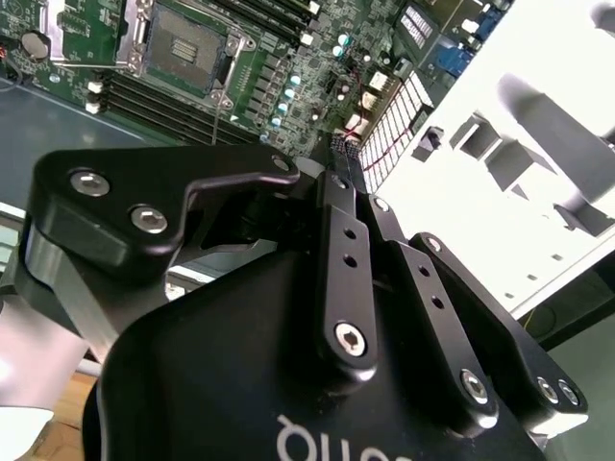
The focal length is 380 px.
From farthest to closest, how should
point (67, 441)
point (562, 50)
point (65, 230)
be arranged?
point (67, 441) > point (562, 50) > point (65, 230)

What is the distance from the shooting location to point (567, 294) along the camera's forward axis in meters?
1.63

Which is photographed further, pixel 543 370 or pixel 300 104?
pixel 300 104

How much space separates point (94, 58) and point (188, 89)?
81 mm

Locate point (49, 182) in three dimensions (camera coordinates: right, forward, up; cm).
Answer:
(-4.8, 7.0, 0.9)

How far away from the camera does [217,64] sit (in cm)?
31.4

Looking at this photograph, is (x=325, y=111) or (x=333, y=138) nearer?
(x=333, y=138)

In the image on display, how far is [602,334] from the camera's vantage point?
5.375 ft

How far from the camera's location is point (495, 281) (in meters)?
0.49

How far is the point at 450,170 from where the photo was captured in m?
0.39

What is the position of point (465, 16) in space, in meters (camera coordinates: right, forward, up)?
(0.081, 0.191, 0.108)

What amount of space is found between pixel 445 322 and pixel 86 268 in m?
0.08

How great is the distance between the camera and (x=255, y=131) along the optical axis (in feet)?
1.15

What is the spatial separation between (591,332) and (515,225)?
1.70 m

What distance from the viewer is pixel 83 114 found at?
0.34 meters

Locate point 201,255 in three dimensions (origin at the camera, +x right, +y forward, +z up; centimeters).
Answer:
(-2.9, 10.5, -0.7)

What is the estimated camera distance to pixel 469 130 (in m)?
0.32

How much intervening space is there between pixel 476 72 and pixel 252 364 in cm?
16.3

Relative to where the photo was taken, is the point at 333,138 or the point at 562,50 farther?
the point at 562,50

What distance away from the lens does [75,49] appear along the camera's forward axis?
0.32m

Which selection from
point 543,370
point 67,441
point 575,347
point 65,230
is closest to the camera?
point 65,230

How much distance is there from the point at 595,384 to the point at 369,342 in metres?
2.08
